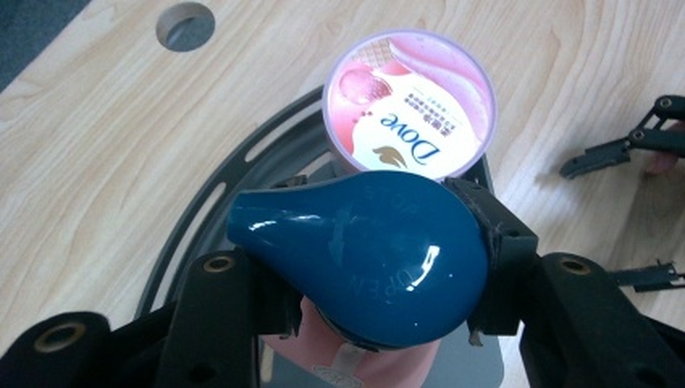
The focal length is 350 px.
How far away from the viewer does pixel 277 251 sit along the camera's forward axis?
0.256ft

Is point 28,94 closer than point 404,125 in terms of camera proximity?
No

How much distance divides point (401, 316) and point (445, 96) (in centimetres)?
15.1

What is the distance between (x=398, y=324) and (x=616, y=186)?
265mm

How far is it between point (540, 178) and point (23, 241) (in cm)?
37.6

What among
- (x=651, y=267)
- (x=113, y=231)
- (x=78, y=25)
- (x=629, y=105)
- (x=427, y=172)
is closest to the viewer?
(x=427, y=172)

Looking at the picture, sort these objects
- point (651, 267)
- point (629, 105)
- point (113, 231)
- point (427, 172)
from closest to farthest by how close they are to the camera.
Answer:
point (427, 172) < point (651, 267) < point (113, 231) < point (629, 105)

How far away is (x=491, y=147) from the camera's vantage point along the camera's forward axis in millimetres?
263

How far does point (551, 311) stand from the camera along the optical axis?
0.064 meters

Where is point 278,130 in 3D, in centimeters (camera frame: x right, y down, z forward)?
(-4.7, -4.7, 25.8)

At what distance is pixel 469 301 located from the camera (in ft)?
0.250

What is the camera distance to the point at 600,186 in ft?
0.838

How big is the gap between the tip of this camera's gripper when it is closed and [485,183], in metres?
0.132

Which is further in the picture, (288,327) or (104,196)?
(104,196)

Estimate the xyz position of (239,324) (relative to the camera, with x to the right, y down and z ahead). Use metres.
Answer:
(-0.017, 0.021, 0.058)

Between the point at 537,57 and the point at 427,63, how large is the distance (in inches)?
5.65

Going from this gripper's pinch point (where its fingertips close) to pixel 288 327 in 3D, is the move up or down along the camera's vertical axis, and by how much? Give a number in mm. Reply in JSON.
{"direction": "down", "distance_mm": 25}

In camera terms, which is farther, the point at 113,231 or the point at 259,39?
the point at 259,39

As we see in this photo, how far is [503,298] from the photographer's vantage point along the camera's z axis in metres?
0.080

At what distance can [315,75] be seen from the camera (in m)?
0.280

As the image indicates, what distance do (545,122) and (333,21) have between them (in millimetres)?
188

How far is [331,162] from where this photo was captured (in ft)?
0.839

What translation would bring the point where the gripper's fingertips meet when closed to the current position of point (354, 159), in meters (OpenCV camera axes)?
(-0.003, -0.026, 0.072)

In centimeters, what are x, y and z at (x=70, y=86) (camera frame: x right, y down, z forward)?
(-21.9, -8.7, 28.0)

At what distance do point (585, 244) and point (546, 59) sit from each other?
0.150 m

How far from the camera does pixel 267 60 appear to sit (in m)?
0.284

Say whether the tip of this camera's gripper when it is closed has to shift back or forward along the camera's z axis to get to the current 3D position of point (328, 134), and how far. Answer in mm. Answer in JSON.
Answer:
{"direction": "forward", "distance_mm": 77}
